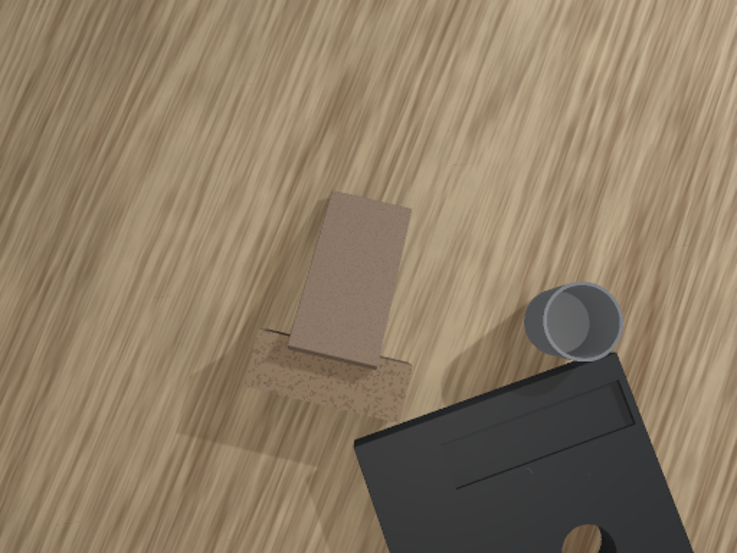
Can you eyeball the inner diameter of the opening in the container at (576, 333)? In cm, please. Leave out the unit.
4.7
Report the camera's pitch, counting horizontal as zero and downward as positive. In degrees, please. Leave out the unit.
85
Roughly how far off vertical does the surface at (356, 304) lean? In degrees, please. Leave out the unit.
71
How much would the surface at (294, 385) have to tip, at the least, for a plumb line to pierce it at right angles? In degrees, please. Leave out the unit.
0
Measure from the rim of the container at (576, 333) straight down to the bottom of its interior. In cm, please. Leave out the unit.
4.9
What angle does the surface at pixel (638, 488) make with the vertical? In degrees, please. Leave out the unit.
90
